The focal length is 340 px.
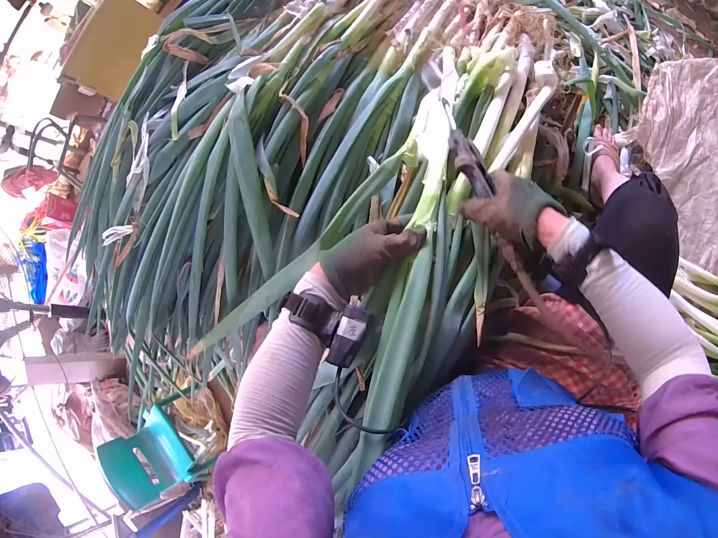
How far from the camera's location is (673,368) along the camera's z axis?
217 millimetres

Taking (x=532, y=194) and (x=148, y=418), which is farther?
(x=148, y=418)

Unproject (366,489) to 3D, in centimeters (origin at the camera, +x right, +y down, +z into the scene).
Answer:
(-0.2, 18.1, 23.8)

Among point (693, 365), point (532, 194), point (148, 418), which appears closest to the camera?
point (693, 365)

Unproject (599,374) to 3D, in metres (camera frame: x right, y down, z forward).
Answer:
(0.320, 0.148, 0.360)

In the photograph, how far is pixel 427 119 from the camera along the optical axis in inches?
19.94

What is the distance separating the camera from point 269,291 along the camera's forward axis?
0.481 m

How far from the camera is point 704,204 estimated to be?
0.571 meters

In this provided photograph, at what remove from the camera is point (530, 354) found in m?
0.445

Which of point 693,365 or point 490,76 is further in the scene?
point 490,76

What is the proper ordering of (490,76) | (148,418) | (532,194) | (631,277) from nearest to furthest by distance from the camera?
(631,277) < (532,194) < (490,76) < (148,418)

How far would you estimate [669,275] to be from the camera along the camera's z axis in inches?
13.08

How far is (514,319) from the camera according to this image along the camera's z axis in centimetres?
48.8

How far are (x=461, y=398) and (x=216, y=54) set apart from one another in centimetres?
72.4

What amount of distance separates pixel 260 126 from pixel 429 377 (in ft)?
1.540

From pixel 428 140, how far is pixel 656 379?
1.475ft

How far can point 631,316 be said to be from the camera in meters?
0.274

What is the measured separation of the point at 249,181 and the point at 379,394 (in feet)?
1.128

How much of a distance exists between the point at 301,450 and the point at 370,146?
455 mm

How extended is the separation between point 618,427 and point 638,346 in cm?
11.6

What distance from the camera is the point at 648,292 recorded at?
26.5 centimetres

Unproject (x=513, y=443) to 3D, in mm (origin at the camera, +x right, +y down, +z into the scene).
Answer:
(119, 142, 227)

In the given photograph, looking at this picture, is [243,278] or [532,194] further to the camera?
[243,278]
